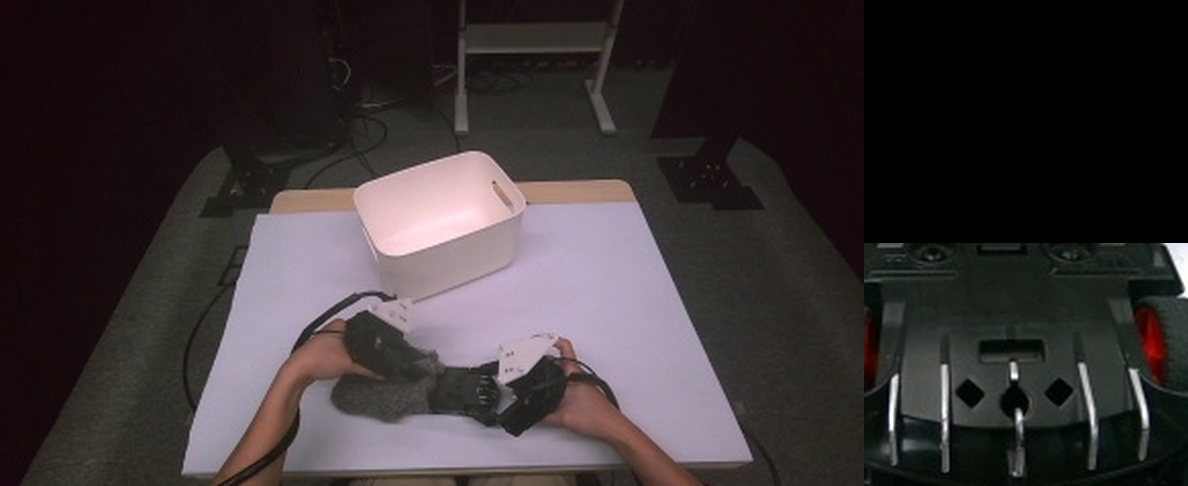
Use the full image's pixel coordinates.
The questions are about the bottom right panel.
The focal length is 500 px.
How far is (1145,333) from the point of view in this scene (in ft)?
0.30

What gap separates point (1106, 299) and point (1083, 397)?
0.02 metres

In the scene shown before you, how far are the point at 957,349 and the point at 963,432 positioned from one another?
0.01 meters

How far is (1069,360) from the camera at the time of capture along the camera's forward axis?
0.08 m

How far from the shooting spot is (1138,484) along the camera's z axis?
80mm

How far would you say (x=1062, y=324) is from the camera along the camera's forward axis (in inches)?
3.26

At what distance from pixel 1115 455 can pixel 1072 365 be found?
0.048 ft

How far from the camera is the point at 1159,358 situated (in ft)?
0.28

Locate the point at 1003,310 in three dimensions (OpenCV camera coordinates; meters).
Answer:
(-0.004, -0.009, 0.083)

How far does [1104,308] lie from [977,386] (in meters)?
0.03

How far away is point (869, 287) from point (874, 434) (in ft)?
0.09

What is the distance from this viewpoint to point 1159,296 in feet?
0.31

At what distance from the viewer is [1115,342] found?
0.271 ft

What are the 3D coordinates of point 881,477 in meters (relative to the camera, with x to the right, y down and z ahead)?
(-0.022, 0.017, 0.072)

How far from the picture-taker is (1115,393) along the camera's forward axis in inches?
3.03

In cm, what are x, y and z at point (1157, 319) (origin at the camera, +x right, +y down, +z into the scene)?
(2.2, -0.8, 8.9)

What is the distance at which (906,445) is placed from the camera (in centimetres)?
7.0

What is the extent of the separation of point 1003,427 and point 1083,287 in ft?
0.10
